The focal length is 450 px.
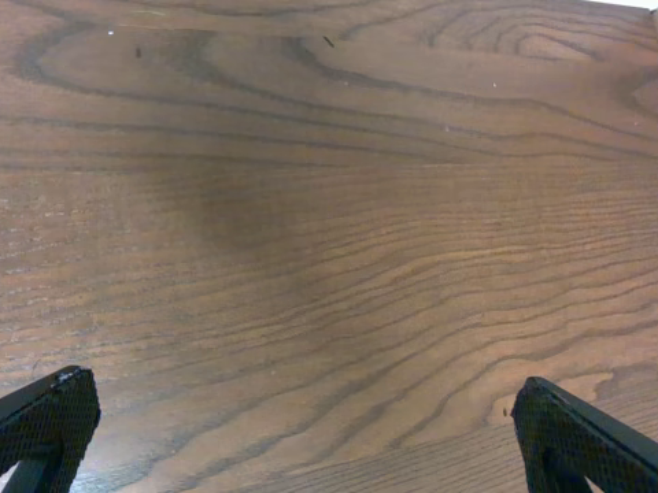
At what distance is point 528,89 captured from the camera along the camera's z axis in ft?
1.27

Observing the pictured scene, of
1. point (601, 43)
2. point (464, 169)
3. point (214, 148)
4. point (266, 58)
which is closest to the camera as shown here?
point (214, 148)

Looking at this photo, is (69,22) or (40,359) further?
(69,22)

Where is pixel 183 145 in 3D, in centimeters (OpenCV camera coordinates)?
(-9.2, -6.3, 27.3)

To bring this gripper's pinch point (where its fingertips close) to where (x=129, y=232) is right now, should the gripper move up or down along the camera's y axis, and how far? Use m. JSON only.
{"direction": "up", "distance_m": 0.043}

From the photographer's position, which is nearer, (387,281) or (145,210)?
(145,210)

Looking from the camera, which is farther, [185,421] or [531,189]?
[531,189]

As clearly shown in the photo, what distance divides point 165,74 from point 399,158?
0.17 m

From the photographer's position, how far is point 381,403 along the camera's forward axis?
291 millimetres

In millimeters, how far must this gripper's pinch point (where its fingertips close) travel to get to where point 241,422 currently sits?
182

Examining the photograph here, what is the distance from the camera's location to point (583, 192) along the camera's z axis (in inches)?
15.27

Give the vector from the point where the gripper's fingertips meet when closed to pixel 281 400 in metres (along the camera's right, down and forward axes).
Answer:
(-0.023, 0.059, 0.173)

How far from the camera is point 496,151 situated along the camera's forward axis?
36.2 centimetres

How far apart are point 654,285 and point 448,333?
21.5cm

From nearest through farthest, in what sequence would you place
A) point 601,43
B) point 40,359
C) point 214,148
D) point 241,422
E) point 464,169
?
point 40,359 → point 241,422 → point 214,148 → point 464,169 → point 601,43

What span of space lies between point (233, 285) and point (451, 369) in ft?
0.53

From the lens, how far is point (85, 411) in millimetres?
92

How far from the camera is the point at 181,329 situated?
10.01 inches

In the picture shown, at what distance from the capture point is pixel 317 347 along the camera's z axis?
281 mm

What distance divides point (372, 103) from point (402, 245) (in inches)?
4.20

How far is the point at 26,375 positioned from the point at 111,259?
0.07m

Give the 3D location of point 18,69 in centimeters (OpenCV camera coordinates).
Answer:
(-18.1, -10.4, 24.6)

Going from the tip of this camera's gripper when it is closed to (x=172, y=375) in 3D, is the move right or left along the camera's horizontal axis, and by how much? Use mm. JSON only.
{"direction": "left", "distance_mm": 84}

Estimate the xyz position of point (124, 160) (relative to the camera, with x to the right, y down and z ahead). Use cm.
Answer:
(-12.3, -5.1, 25.9)

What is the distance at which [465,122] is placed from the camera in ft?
1.17

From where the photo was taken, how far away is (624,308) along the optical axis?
0.38 m

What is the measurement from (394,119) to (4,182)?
0.835 feet
